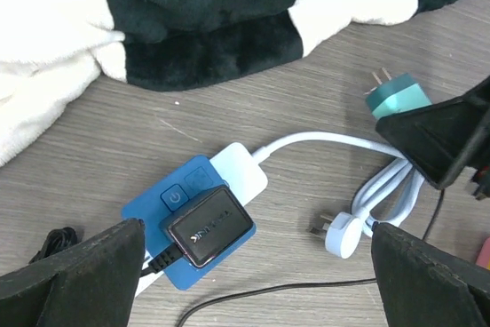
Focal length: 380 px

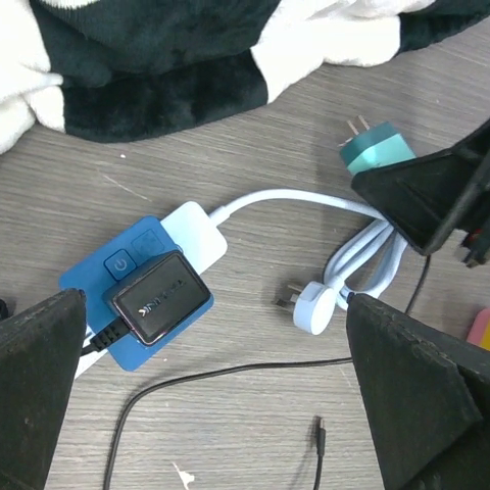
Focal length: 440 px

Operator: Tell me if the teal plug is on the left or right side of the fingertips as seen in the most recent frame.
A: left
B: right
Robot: B
